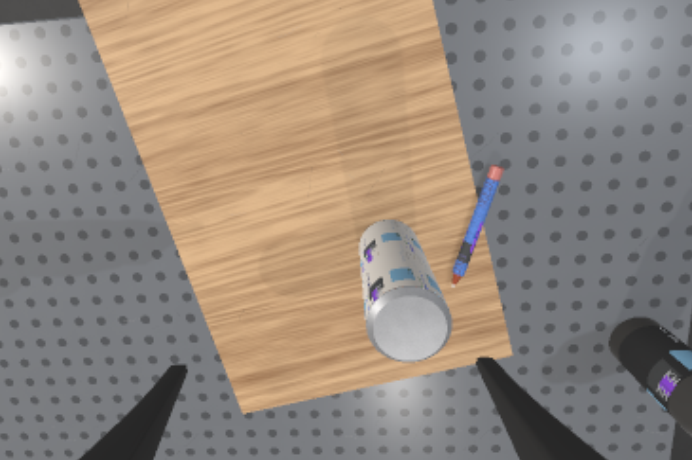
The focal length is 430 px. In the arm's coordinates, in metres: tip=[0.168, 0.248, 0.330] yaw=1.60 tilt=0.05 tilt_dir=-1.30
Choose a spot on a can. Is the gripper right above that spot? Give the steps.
Can: at (400, 294)
Where the gripper would land: (338, 189)
Offset right in the picture ≈ 0.038 m
Offset up in the picture ≈ -0.031 m
Picture right, in the arm's axes = (cos(yaw), sin(yaw)) = (cos(1.60), sin(1.60)) = (-0.029, 1.000)
Picture up, in the arm's axes = (-sin(yaw), cos(yaw)) = (-1.000, -0.029)
Move = offset right × picture right + offset up × picture up = 0.038 × (-0.029, 1.000) + (-0.031) × (-1.000, -0.029) = (0.030, 0.039) m
New position = tip + move = (0.168, 0.248) + (0.030, 0.039) = (0.198, 0.287) m
Length of the move = √(0.030² + 0.039²) = 0.049 m
Lined up (within 0.02 m)? 0.049 ≥ 0.02, so no
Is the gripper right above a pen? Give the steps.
Pen: at (476, 222)
Where the gripper would land: (338, 189)
Offset right in the picture ≈ 0.119 m
Offset up in the picture ≈ -0.029 m
Picture right, in the arm's axes = (cos(yaw), sin(yaw)) = (cos(1.60), sin(1.60)) = (-0.029, 1.000)
Picture up, in the arm's axes = (-sin(yaw), cos(yaw)) = (-1.000, -0.029)
Move = offset right × picture right + offset up × picture up = 0.119 × (-0.029, 1.000) + (-0.029) × (-1.000, -0.029) = (0.026, 0.120) m
New position = tip + move = (0.168, 0.248) + (0.026, 0.120) = (0.194, 0.368) m
Length of the move = √(0.026² + 0.120²) = 0.123 m
Lined up (within 0.02 m)? 0.123 ≥ 0.02, so no
